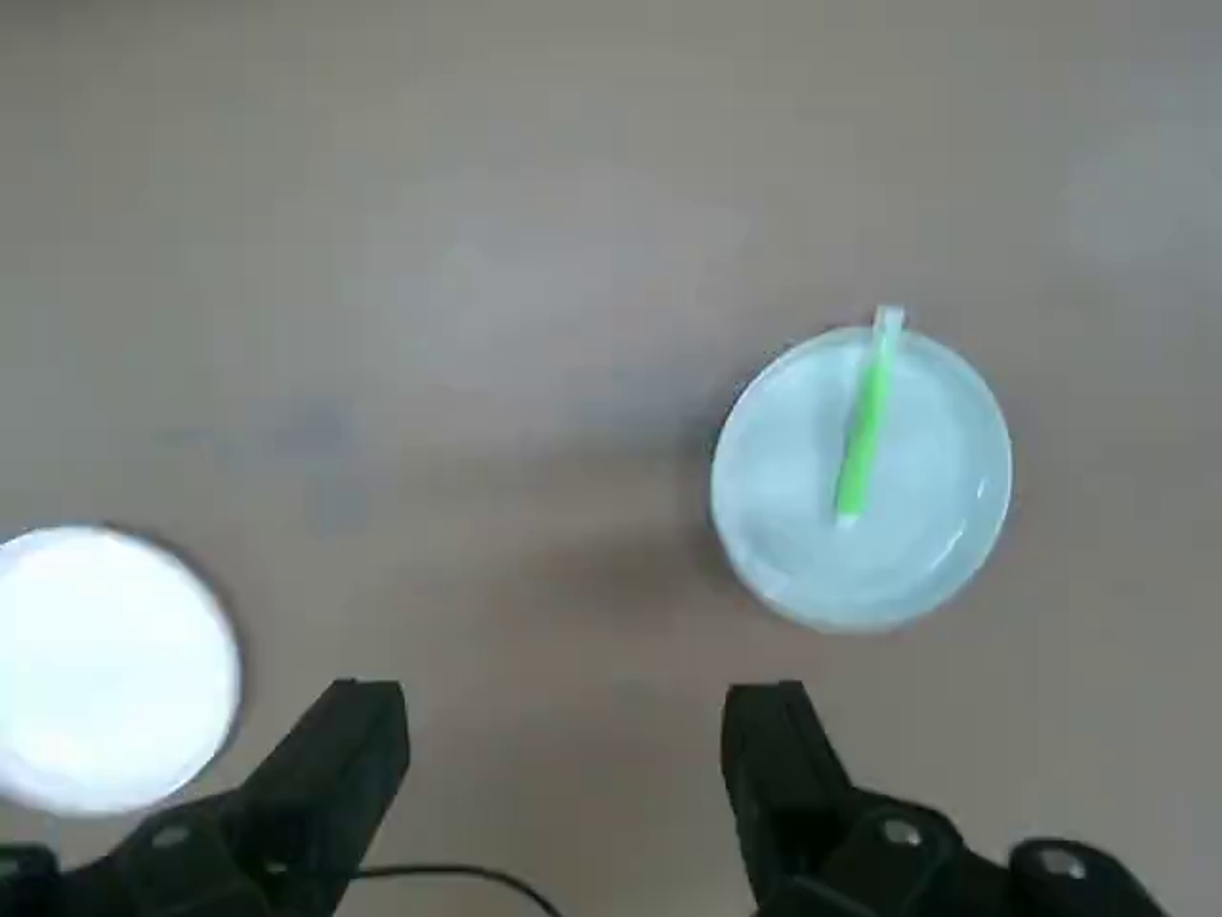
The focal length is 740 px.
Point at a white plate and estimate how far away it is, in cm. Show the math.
Position in the image: (871, 574)
Opposite edges: (713, 479), (1011, 479)
Size in the image = 1011 - 713 = 298 px
True size: about 18.5 cm
Depth = focal length * true size / size in the image = 740 * 18.5 / 298 = 45.9 cm
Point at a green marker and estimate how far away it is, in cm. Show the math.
Position in the image: (888, 319)
Opposite edges: (844, 521), (894, 305)
Size in the image = sqrt((894 - 844)^2 + (521 - 305)^2) = 222 px
True size: about 13.3 cm
Depth = focal length * true size / size in the image = 740 * 13.3 / 222 = 44.3 cm
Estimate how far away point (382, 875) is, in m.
0.495
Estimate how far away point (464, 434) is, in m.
0.461
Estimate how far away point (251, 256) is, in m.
0.445
